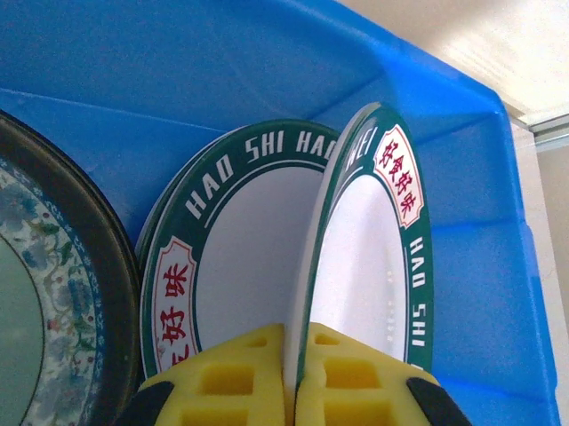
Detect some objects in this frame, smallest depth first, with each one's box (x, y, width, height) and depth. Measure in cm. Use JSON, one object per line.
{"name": "floral plate dark rim", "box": [0, 111, 140, 315], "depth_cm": 11.2}
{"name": "blue plastic bin", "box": [0, 0, 559, 426], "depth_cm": 14.5}

